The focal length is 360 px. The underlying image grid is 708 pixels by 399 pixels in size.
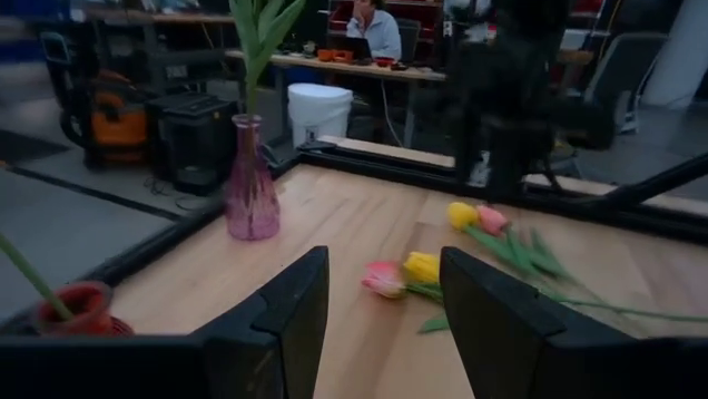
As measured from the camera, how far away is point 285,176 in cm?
62.1

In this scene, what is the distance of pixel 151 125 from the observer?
89.74 inches

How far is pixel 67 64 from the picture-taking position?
9.990ft

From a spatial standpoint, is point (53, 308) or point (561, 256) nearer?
point (53, 308)

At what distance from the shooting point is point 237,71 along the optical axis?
12.328ft

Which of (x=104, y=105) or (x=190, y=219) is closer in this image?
(x=190, y=219)

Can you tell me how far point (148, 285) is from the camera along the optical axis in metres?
0.365

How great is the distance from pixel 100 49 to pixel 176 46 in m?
0.588

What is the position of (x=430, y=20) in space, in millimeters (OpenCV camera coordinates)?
(704, -1649, 3315)

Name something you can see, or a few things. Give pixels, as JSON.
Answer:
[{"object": "pink glass vase", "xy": [251, 183]}]

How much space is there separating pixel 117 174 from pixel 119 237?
83.0 centimetres

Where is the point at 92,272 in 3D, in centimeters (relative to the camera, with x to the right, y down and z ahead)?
(-25.7, 7.2, 35.1)

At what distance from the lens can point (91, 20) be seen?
2910 millimetres

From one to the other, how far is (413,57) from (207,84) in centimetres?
200.7

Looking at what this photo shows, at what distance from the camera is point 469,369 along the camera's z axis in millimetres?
85

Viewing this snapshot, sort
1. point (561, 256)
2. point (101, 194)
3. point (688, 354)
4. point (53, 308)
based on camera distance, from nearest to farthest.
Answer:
point (688, 354) → point (53, 308) → point (561, 256) → point (101, 194)

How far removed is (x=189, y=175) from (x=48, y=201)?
77.8cm

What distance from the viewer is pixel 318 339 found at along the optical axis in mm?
90
